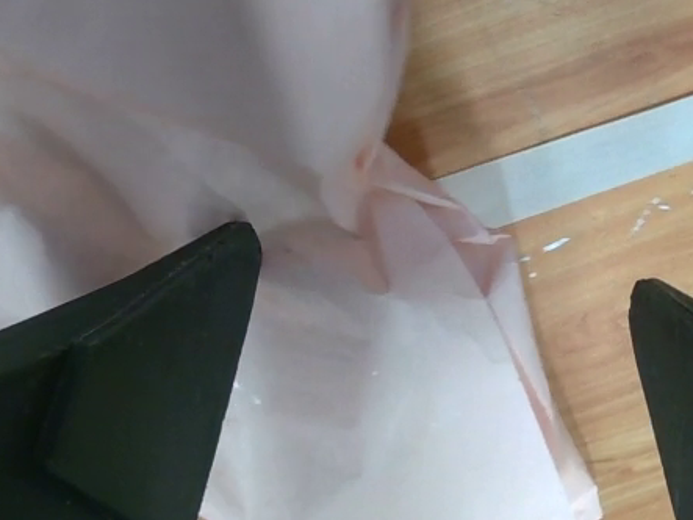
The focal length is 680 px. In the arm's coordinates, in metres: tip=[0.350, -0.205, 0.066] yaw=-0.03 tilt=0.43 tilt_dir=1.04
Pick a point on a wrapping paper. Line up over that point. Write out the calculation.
Wrapping paper: at (85, 11)
Going straight down, the gripper lands at: (402, 194)
Error right in the picture ≈ -0.072 m
Error up in the picture ≈ 0.052 m
Picture right, in the arm's axes = (cos(yaw), sin(yaw)) = (cos(-0.03), sin(-0.03)) = (1.000, -0.030)
Picture up, in the arm's axes = (-sin(yaw), cos(yaw)) = (0.030, 1.000)
Move = error right × picture right + error up × picture up = -0.072 × (1.000, -0.030) + 0.052 × (0.030, 1.000) = (-0.070, 0.054) m
New position = tip + move = (0.350, -0.205) + (-0.070, 0.054) = (0.280, -0.151) m
Length of the move = √((-0.070)² + 0.054²) = 0.088 m
Lined up before the move (within 0.02 m)? 0.088 ≥ 0.02, so no
